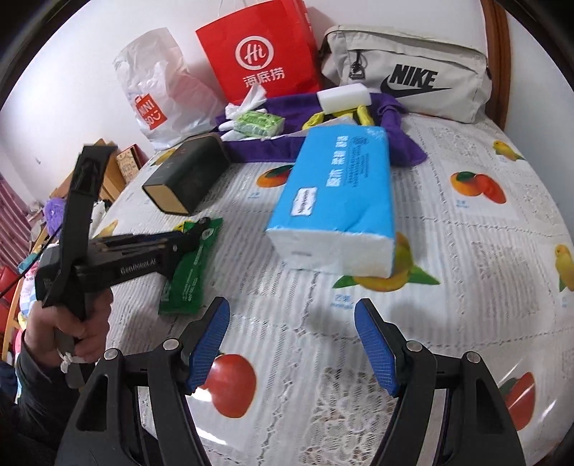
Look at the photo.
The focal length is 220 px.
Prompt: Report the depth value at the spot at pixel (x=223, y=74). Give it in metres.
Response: Around 0.384 m

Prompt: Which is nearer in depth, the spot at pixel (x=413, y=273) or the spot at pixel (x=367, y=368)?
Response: The spot at pixel (x=367, y=368)

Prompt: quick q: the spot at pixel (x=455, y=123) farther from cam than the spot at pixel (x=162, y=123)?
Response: No

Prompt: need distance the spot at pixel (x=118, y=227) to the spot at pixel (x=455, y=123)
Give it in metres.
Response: Around 0.680 m

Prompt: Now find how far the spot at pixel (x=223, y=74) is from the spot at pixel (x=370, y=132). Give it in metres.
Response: Around 0.415 m

